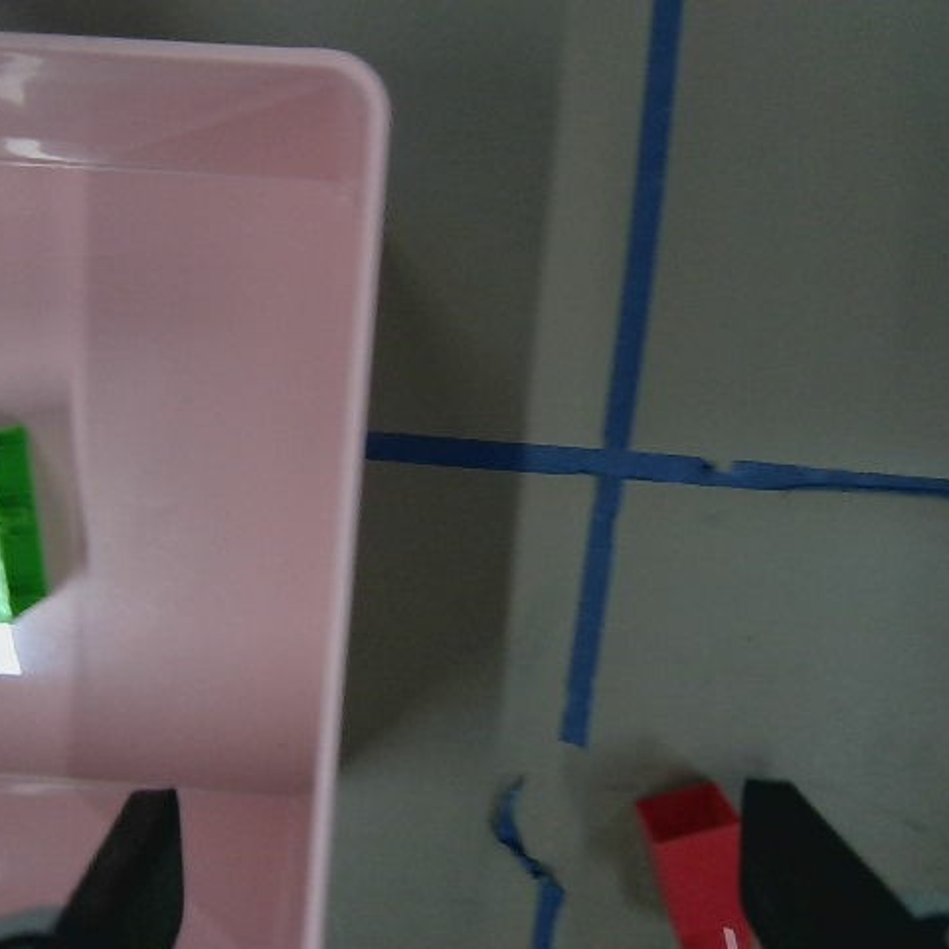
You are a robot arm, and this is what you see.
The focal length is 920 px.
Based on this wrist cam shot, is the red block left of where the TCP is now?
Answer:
no
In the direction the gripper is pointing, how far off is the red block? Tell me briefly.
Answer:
Looking down the gripper's axis, the fingertips are behind the red block by 6.0 in.
